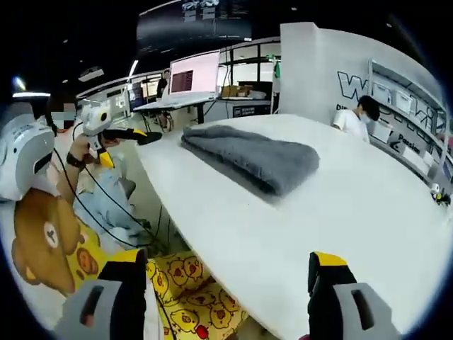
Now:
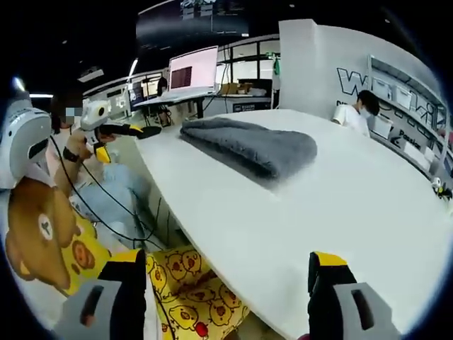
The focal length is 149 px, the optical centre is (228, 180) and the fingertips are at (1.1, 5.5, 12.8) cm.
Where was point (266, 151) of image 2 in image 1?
[270, 167]
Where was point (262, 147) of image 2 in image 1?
[265, 161]
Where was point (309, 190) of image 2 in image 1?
[311, 205]
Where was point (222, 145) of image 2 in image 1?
[226, 158]
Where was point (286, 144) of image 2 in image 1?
[289, 157]
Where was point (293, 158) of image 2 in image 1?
[296, 173]
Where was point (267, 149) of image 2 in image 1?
[270, 163]
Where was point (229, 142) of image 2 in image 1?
[233, 155]
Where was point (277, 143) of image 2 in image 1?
[280, 157]
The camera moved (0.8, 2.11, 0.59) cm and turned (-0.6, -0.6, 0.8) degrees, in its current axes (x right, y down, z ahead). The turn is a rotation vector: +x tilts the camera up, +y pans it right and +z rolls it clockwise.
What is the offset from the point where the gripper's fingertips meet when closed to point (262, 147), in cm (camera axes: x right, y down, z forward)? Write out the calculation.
Match in image 1: (265, 161)
Lens distortion: small
With the camera's turn undone = (265, 161) rotated by (0.6, 0.6, -0.8) degrees = (266, 159)
Parallax in y = 159 - 147 = 12 px
Pixels from centre = 159 - 180 = -21 px
Depth = (focal length * move down - pixels from centre * move ahead) / parallax = (149 * 2.11 - (-21) * 0.59) / 12 = (314.39 - (-12.39)) / 12 = 326.78 / 12 = 27.2 cm
Right of the camera ≈ 6.5 cm
Down from the camera ≈ -6.2 cm
From the fingertips = (right, down, depth) - fingertips = (6.5, -6.2, 27.2) - (1.1, 5.5, 12.8) = (5.4, -11.7, 14.4) cm
Would closing now pinch that exact spot? no
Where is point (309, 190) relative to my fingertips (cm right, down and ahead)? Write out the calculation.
Match in image 1: (311, 205)
Lens distortion: too large to triangulate
Depth ≈ 22.1 cm
Right of the camera ≈ 13.5 cm
Down from the camera ≈ 1.6 cm
From the fingertips = (right, down, depth) - fingertips = (13.5, 1.6, 22.1) - (1.1, 5.5, 12.8) = (12.4, -3.9, 9.3) cm
Would closing now pinch that exact spot? no
